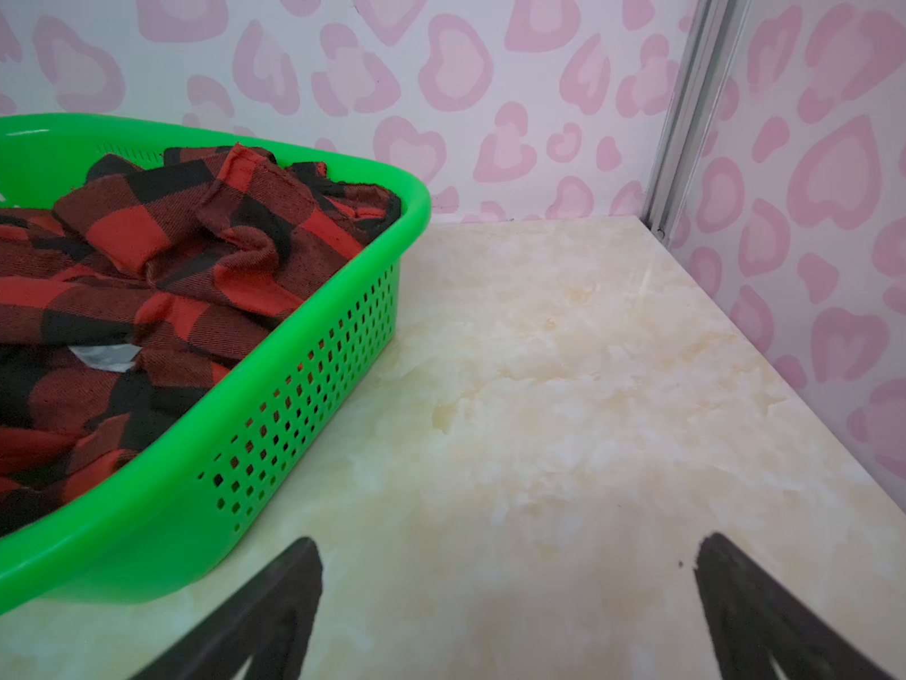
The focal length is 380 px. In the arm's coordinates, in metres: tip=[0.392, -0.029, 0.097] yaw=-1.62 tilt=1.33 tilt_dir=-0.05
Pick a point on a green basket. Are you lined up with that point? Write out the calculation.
Green basket: at (221, 475)
Spot straight below the gripper: (498, 656)
Gap right in the image ≈ -0.106 m
Gap up in the image ≈ 0.041 m
Image right, in the arm's axes = (cos(yaw), sin(yaw)) = (cos(-1.62), sin(-1.62)) = (-0.049, -0.999)
Image up, in the arm's axes = (-sin(yaw), cos(yaw)) = (0.999, -0.049)
Move = gap right × image right + gap up × image up = -0.106 × (-0.049, -0.999) + 0.041 × (0.999, -0.049) = (0.046, 0.104) m
Target = tip + move = (0.392, -0.029) + (0.046, 0.104) = (0.438, 0.075) m
Length of the move = √(0.046² + 0.104²) = 0.114 m
Lined up (within 0.02 m)? 0.114 ≥ 0.02, so no
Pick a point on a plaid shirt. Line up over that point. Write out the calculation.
Plaid shirt: at (179, 256)
Spot straight below the gripper: (498, 656)
Gap right in the image ≈ -0.187 m
Gap up in the image ≈ 0.160 m
Image right, in the arm's axes = (cos(yaw), sin(yaw)) = (cos(-1.62), sin(-1.62)) = (-0.049, -0.999)
Image up, in the arm's axes = (-sin(yaw), cos(yaw)) = (0.999, -0.049)
Move = gap right × image right + gap up × image up = -0.187 × (-0.049, -0.999) + 0.160 × (0.999, -0.049) = (0.169, 0.179) m
Target = tip + move = (0.392, -0.029) + (0.169, 0.179) = (0.561, 0.150) m
Length of the move = √(0.169² + 0.179²) = 0.246 m
Lined up before moving (within 0.02 m)? 0.246 ≥ 0.02, so no
